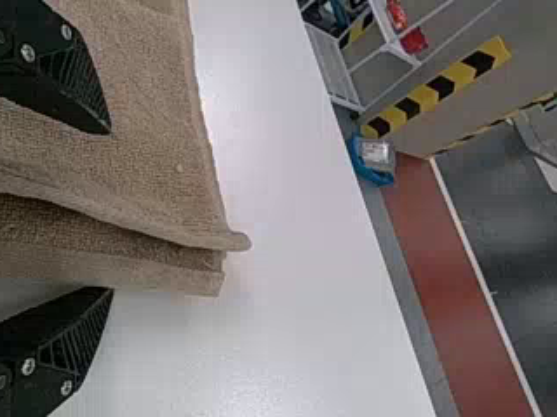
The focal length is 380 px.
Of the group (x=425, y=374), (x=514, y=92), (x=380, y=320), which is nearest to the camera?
(x=380, y=320)

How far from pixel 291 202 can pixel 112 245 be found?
0.557ft

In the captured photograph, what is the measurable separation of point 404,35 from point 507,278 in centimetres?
211.4

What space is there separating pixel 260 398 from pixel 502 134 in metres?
5.718

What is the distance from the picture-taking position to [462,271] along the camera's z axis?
2.479m

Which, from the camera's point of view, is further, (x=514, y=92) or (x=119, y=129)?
(x=514, y=92)

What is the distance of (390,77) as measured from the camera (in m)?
2.135

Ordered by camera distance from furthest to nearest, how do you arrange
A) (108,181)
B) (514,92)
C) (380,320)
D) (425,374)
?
(514,92) > (425,374) > (380,320) > (108,181)

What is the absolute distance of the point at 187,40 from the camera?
27.0 cm

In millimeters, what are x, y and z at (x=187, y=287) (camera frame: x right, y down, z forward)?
(-48, 41, 193)

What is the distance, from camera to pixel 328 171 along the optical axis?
1.204 feet

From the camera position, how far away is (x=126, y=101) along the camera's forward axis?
0.713 feet

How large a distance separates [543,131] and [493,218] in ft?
10.965

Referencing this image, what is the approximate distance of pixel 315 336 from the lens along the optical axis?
272mm

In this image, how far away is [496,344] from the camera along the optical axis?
2391mm

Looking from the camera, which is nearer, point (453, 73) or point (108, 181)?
point (108, 181)

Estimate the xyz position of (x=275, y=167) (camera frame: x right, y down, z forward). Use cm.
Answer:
(-0.3, -3.4, 32.0)

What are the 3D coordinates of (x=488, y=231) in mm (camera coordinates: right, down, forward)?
(1674, 189, 3135)

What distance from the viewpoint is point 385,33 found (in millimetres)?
1777

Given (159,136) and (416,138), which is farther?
(416,138)

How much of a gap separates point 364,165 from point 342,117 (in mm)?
362

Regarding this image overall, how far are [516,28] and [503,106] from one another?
0.636m

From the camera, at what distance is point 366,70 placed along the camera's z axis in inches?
88.59
